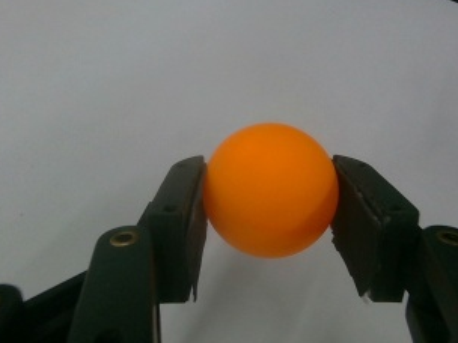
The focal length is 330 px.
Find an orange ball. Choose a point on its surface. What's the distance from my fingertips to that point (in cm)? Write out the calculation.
Where the fingertips would meet: pixel (264, 184), depth: about 11.4 cm
Orange ball: pixel (270, 185), depth: about 7.1 cm
Forward = object depth - fingertip depth = 7.1 - 11.4 = -4.3 cm
Right of the fingertips: about -0.2 cm
Down from the fingertips: about -0.2 cm
Straight-line distance = sqrt(forward^2 + right^2 + down^2) = sqrt((-4.3)^2 + (-0.2)^2 + (-0.2)^2) = 4.3 cm
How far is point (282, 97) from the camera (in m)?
0.211
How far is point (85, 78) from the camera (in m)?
0.198
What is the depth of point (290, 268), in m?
0.149
